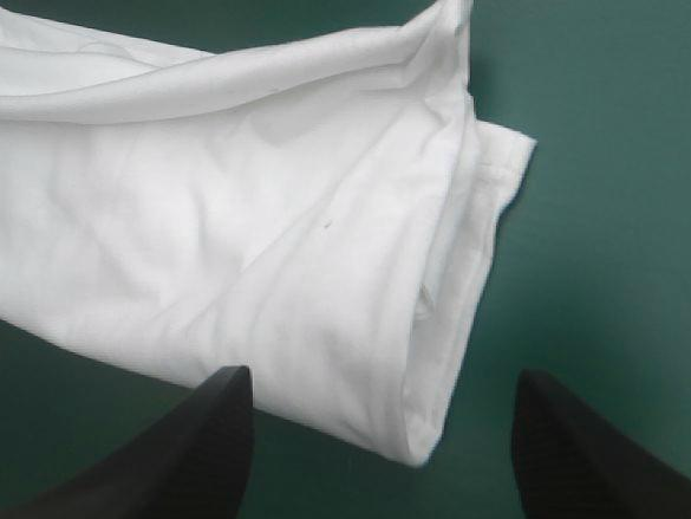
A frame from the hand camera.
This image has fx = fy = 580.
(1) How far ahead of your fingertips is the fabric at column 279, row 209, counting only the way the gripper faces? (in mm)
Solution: 138 millimetres
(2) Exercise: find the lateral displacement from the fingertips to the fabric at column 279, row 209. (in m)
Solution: 0.044 metres to the left
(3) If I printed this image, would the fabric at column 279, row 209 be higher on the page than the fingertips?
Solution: yes
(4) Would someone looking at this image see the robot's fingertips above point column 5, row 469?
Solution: yes
